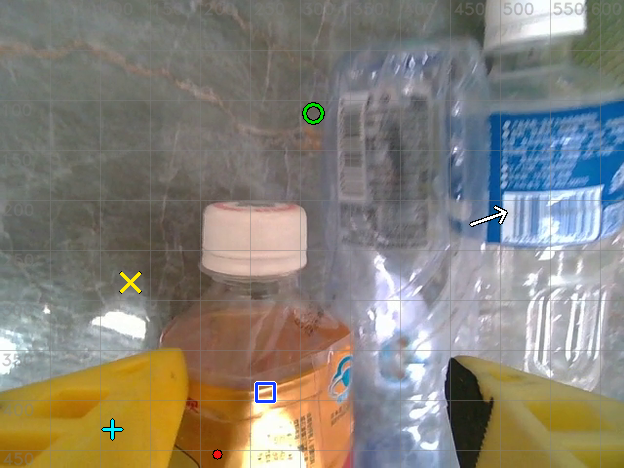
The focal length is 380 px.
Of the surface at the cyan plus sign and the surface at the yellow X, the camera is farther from the surface at the yellow X.
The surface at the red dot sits 8.8 centimeters from the camera.
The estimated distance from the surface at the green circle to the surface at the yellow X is 8.8 centimeters.
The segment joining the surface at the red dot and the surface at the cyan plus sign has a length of 3.2 centimeters.
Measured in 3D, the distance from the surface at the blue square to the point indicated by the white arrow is 9.7 centimeters.
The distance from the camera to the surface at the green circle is 14.3 centimeters.
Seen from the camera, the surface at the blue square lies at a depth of 8.6 centimeters.
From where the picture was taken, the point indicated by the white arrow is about 12.8 centimeters away.
